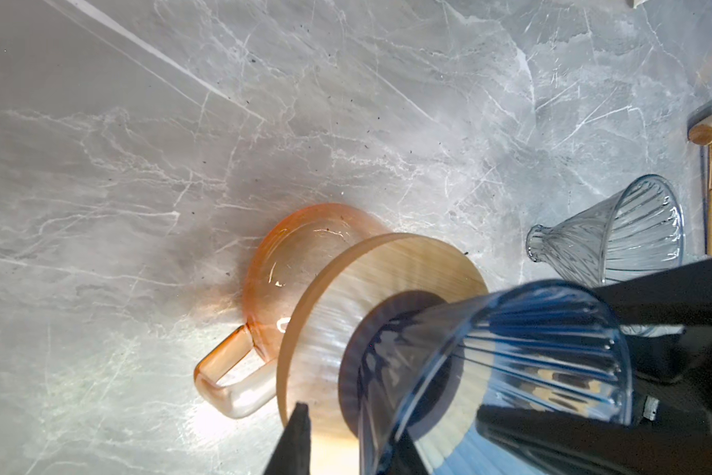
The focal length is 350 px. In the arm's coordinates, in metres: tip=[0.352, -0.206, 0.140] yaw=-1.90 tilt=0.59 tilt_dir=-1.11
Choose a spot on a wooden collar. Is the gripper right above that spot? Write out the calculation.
Wooden collar: at (345, 296)
Spot straight below the gripper: (309, 380)
Error right in the picture ~ 0.013 m
Error up in the picture ~ 0.026 m
Picture right, in the arm's axes = (cos(yaw), sin(yaw)) = (cos(-1.90), sin(-1.90)) = (-0.323, -0.946)
Picture up, in the arm's axes = (-sin(yaw), cos(yaw)) = (0.946, -0.323)
Move = error right * picture right + error up * picture up = 0.013 * (-0.323, -0.946) + 0.026 * (0.946, -0.323) = (0.020, -0.021) m
New position = tip + move = (0.352, -0.206) + (0.020, -0.021) = (0.372, -0.227) m
Distance to move = sqrt(0.020**2 + (-0.021)**2) = 0.029 m
Lined up (within 0.02 m)? 0.029 >= 0.02, so no
